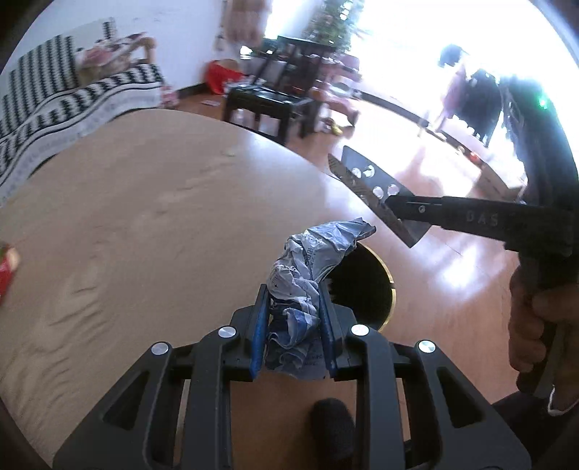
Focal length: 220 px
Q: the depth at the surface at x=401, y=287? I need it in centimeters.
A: The camera is 73.2 cm from the surface at x=401, y=287.
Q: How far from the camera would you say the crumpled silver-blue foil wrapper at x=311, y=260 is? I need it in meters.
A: Around 0.121 m.
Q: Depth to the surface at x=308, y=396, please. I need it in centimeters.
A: Maybe 46.3 cm.
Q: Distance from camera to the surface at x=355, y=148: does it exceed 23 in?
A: yes
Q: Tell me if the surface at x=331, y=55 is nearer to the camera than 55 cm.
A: no
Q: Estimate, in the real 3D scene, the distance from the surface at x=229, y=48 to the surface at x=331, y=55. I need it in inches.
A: Roughly 53.6 in.
